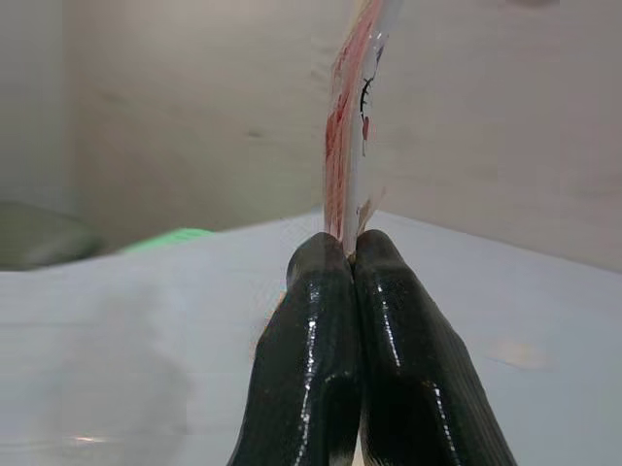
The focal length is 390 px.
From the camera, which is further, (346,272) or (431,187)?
(431,187)

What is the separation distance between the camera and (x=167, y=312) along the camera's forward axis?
0.331 m

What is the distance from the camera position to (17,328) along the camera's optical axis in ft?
0.928

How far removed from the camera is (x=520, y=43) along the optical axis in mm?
780

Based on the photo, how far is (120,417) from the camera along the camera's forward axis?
0.217 m

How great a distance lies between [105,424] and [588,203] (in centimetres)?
87.8

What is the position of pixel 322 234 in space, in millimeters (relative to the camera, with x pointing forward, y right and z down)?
(93, 3, 2)

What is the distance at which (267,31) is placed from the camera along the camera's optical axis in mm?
945

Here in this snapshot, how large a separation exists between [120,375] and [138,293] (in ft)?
0.375

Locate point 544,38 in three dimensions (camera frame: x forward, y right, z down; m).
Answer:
(0.779, 0.463, -0.373)

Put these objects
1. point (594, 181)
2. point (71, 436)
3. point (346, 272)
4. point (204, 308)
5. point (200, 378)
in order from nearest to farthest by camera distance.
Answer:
point (346, 272) → point (71, 436) → point (200, 378) → point (204, 308) → point (594, 181)

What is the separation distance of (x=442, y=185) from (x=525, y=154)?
168mm

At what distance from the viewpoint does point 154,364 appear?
263mm

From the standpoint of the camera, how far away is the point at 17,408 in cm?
21.4

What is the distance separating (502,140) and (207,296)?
678 millimetres

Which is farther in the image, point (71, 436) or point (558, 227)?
point (558, 227)

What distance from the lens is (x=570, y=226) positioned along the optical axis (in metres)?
0.780

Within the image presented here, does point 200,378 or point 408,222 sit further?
point 408,222

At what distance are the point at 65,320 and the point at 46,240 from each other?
76.4cm

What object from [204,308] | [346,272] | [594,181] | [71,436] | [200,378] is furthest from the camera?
[594,181]

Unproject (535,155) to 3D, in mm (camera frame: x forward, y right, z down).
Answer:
(779, 444, -141)

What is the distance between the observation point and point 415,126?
0.821 metres

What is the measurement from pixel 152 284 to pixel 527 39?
827 mm
